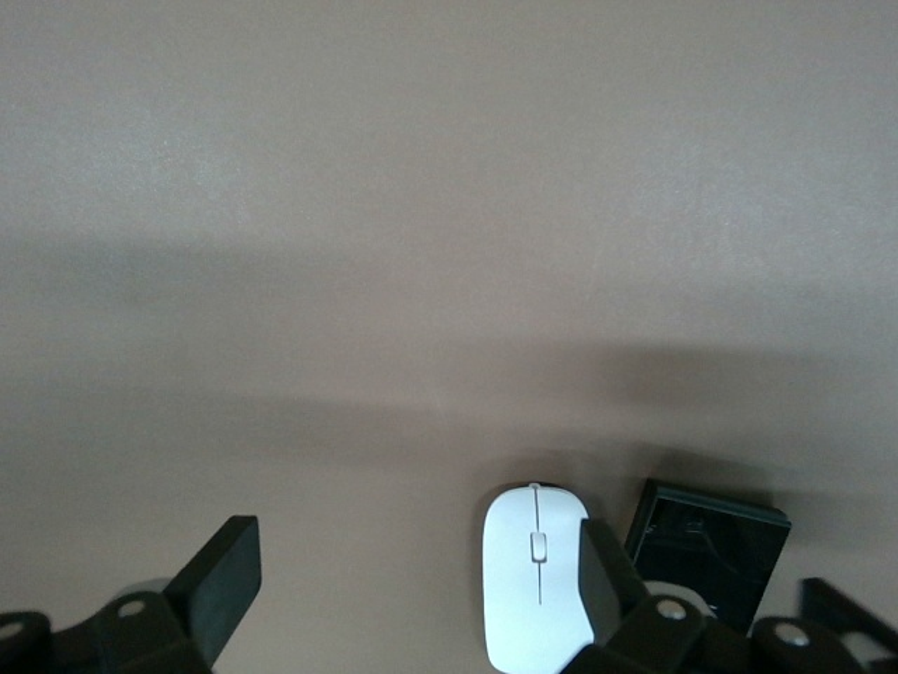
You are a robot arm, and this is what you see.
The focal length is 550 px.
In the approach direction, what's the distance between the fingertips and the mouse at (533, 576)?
~10.2 cm
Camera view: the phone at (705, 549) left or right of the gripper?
right
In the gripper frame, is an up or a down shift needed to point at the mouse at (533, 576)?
down
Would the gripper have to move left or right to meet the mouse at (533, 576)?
right
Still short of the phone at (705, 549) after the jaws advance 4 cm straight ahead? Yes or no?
yes
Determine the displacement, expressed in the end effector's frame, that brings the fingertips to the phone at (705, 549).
right 13.7 cm, then down 5.1 cm, then forward 10.3 cm
